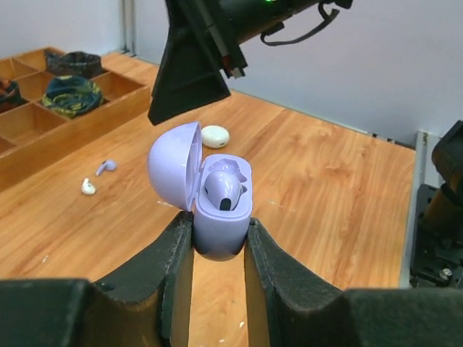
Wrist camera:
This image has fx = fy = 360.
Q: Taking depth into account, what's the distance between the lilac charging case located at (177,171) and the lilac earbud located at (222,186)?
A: 0.6 in
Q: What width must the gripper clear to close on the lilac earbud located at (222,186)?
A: 0.5 in
